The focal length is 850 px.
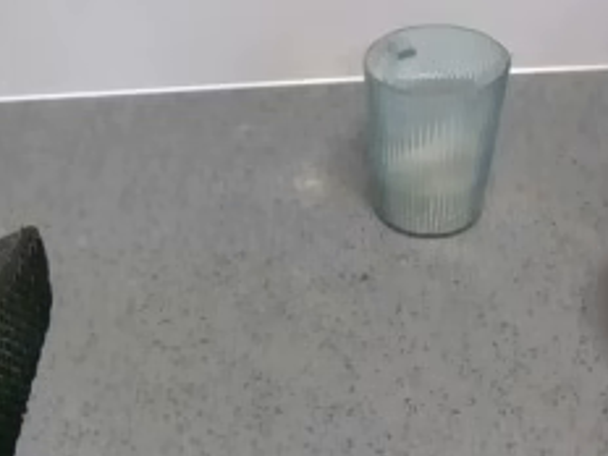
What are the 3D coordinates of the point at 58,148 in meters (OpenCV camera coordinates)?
(-0.176, -0.056, 0.611)

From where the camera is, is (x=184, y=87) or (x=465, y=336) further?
(x=184, y=87)

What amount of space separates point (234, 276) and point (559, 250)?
19.1 cm

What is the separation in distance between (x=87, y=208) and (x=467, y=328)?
0.853ft

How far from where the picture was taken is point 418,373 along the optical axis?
1.417ft

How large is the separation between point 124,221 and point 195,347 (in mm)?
124

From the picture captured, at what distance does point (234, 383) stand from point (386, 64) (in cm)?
21.6

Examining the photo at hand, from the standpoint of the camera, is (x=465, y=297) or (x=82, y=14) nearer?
(x=465, y=297)

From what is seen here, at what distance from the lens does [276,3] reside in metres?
0.665

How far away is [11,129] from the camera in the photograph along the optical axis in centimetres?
63.3

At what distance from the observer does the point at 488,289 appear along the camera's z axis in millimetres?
477

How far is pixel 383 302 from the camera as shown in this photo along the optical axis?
47.3cm

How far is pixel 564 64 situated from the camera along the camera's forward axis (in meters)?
0.690

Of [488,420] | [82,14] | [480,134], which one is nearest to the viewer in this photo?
[488,420]

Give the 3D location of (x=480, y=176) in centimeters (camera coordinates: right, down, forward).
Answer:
(10.4, -2.9, 50.3)

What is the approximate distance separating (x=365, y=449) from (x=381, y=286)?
11.3 cm

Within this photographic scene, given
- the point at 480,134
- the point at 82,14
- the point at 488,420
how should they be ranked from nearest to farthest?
1. the point at 488,420
2. the point at 480,134
3. the point at 82,14

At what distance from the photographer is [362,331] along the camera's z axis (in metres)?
0.457

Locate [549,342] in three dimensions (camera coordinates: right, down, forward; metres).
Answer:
(0.129, 0.061, 0.444)

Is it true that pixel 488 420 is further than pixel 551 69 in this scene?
No

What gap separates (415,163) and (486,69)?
73 mm

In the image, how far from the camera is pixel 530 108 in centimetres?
61.4

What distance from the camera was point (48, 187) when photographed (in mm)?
577
